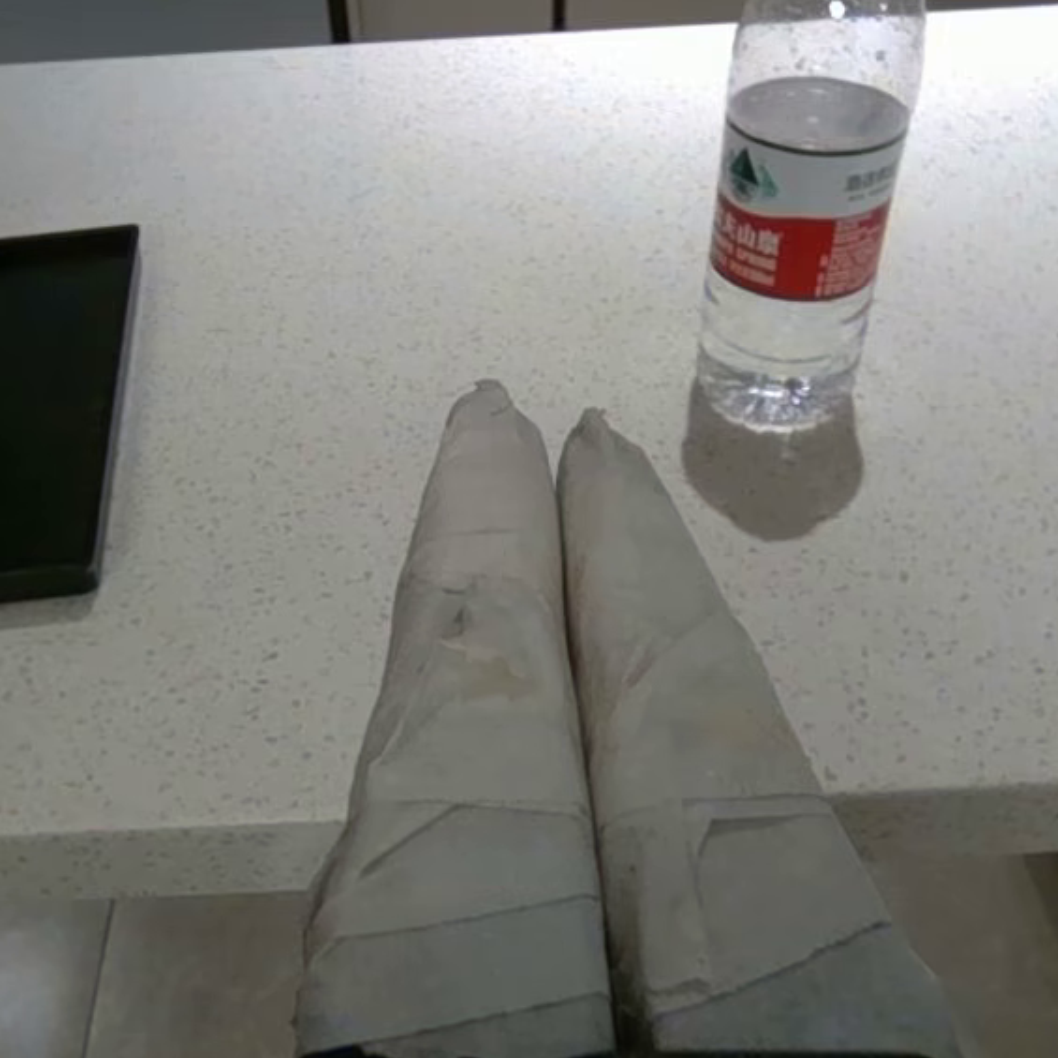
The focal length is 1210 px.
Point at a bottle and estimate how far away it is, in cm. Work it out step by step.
Position in the image: (808, 184)
Endpoints: (719, 152), (898, 173)
Span in the image = sqrt((898 - 719)**2 + (173 - 152)**2) = 180 px
Physical span ~ 6.1 cm
Distance from the camera = focal length * physical span / span in the image = 1210 * 6.1 / 180 = 41.0 cm
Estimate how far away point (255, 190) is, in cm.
64.9
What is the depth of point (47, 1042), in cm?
119.3
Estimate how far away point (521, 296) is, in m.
0.56
